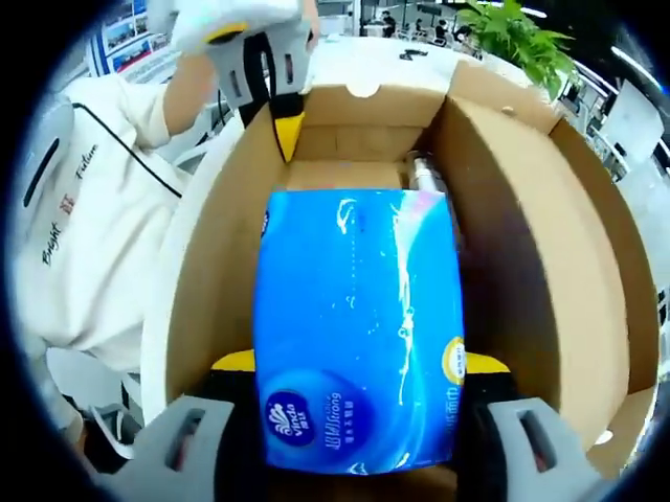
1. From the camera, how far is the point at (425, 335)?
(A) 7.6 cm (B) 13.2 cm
A
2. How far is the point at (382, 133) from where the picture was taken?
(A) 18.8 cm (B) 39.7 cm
A
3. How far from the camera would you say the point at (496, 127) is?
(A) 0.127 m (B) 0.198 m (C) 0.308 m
A
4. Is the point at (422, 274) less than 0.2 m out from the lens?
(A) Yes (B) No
A
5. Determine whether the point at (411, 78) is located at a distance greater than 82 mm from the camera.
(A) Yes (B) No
A
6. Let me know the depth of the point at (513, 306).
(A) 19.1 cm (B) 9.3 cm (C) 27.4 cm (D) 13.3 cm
B
